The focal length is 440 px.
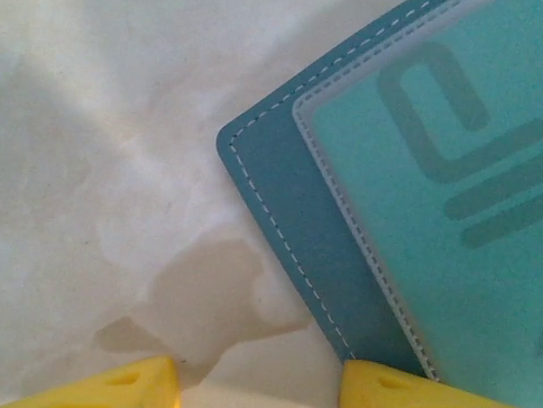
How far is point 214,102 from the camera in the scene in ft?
0.35

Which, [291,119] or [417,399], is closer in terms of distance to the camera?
[417,399]

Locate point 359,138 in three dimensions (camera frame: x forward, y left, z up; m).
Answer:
(0.089, -0.017, 0.013)

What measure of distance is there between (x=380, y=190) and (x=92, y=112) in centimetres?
6.9

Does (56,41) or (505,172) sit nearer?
(505,172)

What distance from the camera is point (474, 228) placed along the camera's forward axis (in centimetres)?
8.5

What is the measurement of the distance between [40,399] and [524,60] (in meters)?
0.10

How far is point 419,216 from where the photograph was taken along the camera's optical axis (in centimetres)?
8.6

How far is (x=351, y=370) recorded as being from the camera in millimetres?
85

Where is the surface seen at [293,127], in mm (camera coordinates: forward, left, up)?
(93, -4, 16)

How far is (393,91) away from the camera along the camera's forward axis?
89 mm

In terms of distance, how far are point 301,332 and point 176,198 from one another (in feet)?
0.13

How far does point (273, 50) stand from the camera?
0.11 meters

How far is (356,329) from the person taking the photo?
0.296ft

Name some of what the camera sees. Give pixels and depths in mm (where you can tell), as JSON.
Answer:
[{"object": "tabletop", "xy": [73, 171], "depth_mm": 101}, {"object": "teal credit card", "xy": [486, 205], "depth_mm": 85}, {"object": "clear sleeve", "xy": [361, 233]}]

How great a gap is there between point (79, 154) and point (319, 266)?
0.200 feet

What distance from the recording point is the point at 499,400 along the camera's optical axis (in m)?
0.08
